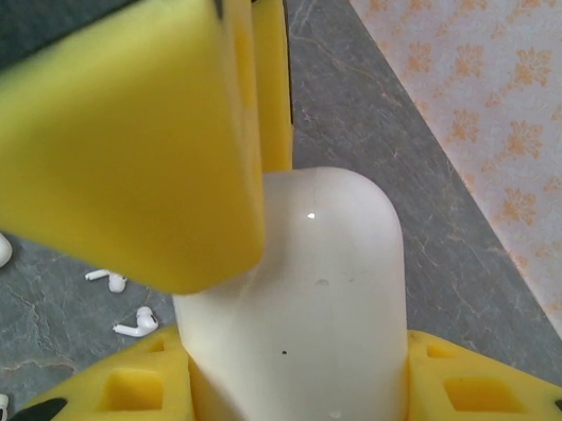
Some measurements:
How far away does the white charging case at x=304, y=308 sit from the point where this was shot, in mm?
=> ~68 millimetres
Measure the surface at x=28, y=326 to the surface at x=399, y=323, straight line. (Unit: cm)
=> ~33.1 centimetres
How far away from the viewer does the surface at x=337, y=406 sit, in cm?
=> ~7.1 centimetres
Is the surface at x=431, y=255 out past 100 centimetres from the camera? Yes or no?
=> No
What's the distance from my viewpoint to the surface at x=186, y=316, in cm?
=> ~7.6 centimetres
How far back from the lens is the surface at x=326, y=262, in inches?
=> ~2.6 inches
